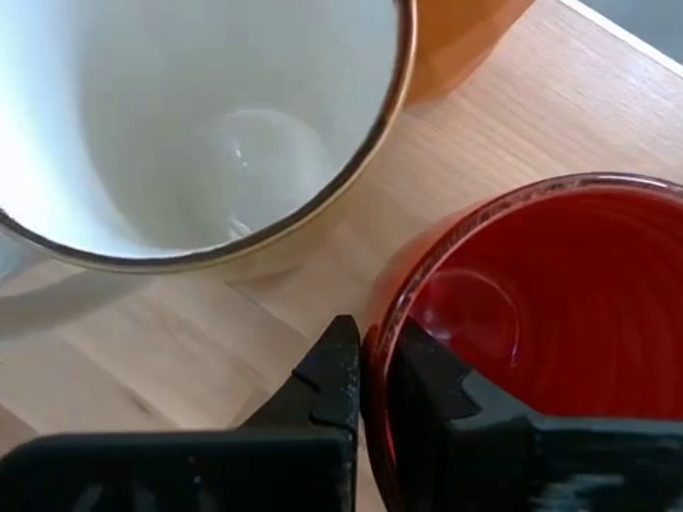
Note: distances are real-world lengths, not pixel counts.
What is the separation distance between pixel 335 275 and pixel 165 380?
10.8 cm

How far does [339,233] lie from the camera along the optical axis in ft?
0.655

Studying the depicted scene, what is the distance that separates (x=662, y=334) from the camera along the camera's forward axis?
0.124 m

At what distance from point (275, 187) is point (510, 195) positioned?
124mm

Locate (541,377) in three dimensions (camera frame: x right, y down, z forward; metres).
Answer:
(0.063, 0.039, 0.148)

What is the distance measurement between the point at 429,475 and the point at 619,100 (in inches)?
8.39

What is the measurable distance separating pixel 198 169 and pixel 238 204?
22 mm

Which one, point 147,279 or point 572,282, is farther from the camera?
point 147,279

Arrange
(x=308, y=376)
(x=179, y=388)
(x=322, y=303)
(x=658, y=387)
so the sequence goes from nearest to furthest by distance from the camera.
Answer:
(x=308, y=376) → (x=658, y=387) → (x=322, y=303) → (x=179, y=388)

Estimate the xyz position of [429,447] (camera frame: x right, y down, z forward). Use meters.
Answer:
(0.013, 0.028, 0.067)

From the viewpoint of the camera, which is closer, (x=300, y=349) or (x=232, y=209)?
(x=232, y=209)

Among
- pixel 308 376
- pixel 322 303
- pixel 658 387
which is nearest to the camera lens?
pixel 308 376

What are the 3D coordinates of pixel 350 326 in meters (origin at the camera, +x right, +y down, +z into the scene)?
(0.002, 0.015, 0.098)

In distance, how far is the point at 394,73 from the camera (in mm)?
87

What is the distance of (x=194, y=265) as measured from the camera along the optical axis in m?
0.078

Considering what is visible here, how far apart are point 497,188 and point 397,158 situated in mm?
46

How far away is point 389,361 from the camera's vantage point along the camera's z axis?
86 mm

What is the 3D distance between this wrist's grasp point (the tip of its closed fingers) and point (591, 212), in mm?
62

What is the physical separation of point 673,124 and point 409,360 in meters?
0.208

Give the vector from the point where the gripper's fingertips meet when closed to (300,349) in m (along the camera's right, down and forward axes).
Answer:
(-0.028, 0.029, 0.127)

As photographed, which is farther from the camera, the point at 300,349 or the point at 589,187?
the point at 300,349

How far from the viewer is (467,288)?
0.153m

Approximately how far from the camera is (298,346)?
23.7cm

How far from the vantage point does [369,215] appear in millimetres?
201

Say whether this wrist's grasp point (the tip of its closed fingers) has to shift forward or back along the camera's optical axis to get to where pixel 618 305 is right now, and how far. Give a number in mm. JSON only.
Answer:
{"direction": "forward", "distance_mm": 21}

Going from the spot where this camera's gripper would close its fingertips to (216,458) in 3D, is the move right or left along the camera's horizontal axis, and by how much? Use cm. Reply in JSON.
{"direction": "left", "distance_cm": 1.6}

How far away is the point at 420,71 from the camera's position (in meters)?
0.179
